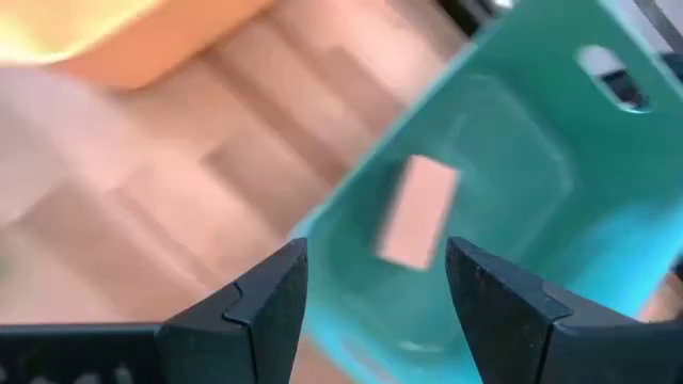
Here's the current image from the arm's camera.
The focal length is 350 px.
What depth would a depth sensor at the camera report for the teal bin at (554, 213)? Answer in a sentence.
Seen from the camera, the teal bin at (554, 213) lies at a depth of 24.0 centimetres.
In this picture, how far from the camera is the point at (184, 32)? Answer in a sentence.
From the lens, the point at (184, 32) is about 16.3 centimetres away.
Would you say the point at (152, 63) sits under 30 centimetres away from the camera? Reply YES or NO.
YES
